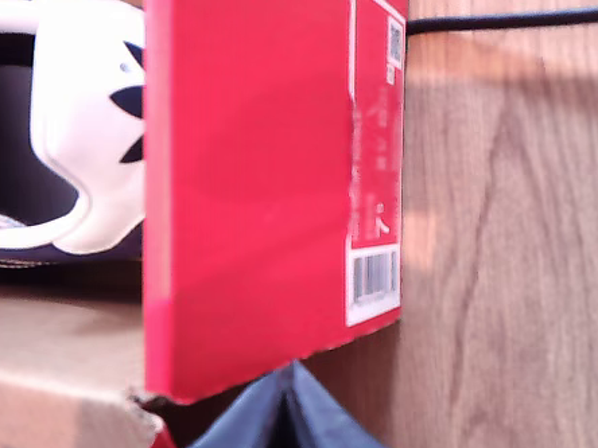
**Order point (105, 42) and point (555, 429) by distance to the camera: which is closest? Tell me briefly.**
Point (105, 42) is closest.

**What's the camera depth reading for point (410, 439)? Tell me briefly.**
That's 19.3cm.

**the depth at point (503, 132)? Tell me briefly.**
It's 18.3cm away.

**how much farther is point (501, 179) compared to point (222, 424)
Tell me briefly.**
About 8.3cm.

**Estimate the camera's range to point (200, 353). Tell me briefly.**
10.1cm.

